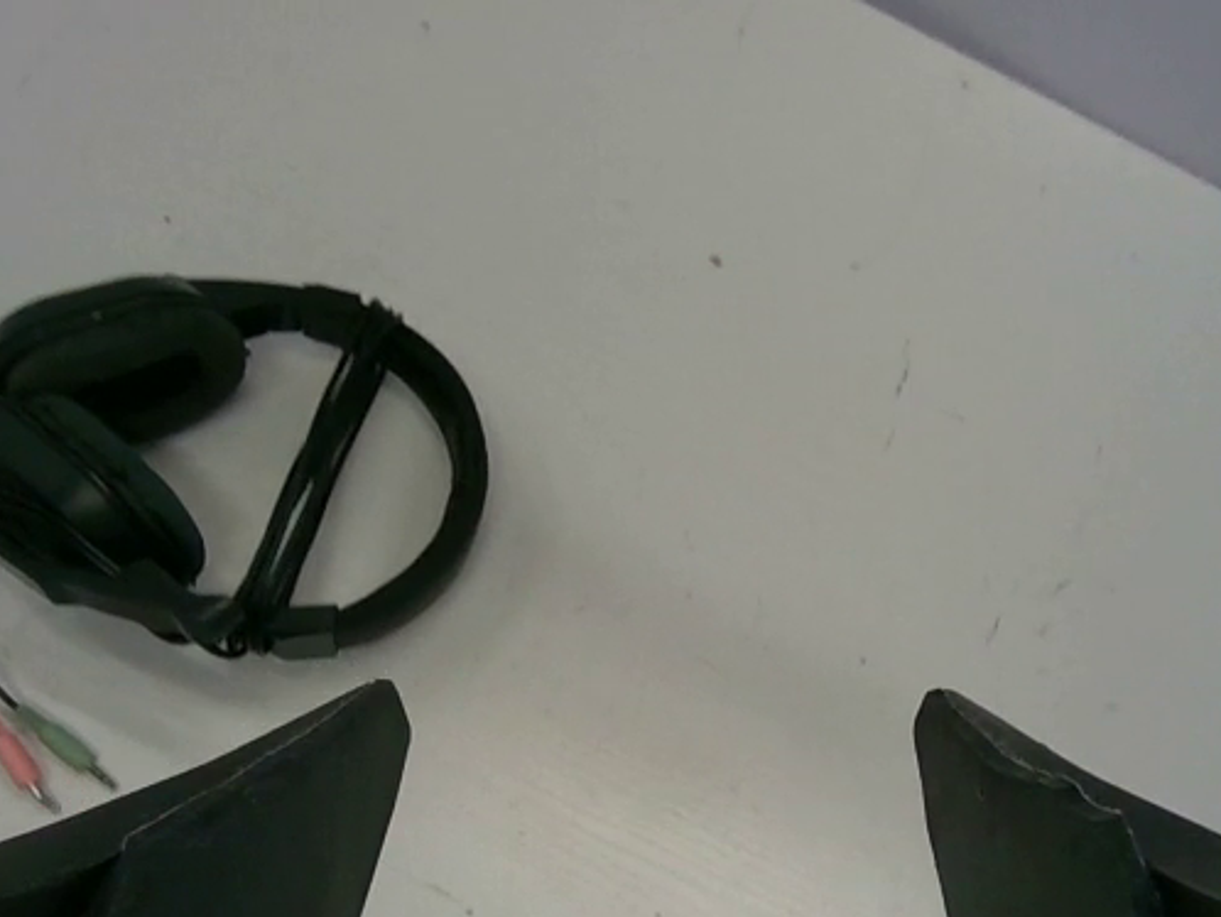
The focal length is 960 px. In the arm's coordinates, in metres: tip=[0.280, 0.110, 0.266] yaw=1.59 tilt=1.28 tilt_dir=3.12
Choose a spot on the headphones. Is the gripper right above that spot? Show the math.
Headphones: at (106, 369)
Where the gripper would land: (593, 883)
Error right in the picture ≈ -0.193 m
Error up in the picture ≈ 0.172 m
Picture right, in the arm's axes = (cos(yaw), sin(yaw)) = (cos(1.59), sin(1.59)) = (-0.019, 1.000)
Picture up, in the arm's axes = (-sin(yaw), cos(yaw)) = (-1.000, -0.019)
Move = error right × picture right + error up × picture up = -0.193 × (-0.019, 1.000) + 0.172 × (-1.000, -0.019) = (-0.168, -0.196) m
Target = tip + move = (0.280, 0.110) + (-0.168, -0.196) = (0.112, -0.086) m
Length of the move = √((-0.168)² + (-0.196)²) = 0.258 m
Lined up (within 0.02 m)? 0.258 ≥ 0.02, so no
